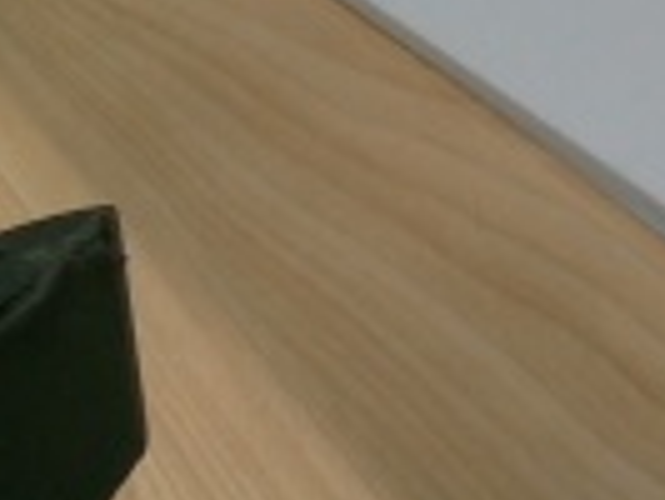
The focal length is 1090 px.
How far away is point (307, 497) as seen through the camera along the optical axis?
265mm

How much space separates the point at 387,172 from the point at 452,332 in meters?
0.06

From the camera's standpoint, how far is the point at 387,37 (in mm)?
348

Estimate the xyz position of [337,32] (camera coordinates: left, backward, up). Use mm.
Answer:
(-2, -354, 70)

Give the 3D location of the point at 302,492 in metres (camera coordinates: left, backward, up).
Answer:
(0.005, -0.266, -0.056)

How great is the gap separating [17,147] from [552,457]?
0.636ft

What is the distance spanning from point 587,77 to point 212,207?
11.3cm

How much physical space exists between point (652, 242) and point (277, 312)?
101 mm

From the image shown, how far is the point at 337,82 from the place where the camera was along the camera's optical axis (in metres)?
0.34

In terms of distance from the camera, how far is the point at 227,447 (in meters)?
0.28

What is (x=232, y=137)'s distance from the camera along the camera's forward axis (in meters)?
0.34

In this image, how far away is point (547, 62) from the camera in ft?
1.02

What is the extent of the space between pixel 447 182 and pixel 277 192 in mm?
49

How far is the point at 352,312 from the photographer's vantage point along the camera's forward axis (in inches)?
11.48

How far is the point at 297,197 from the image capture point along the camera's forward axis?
1.044 feet

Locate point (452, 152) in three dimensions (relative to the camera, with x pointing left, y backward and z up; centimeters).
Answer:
(-3.5, -31.5, 2.8)

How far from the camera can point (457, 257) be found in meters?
0.29

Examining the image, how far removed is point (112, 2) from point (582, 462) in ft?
0.76
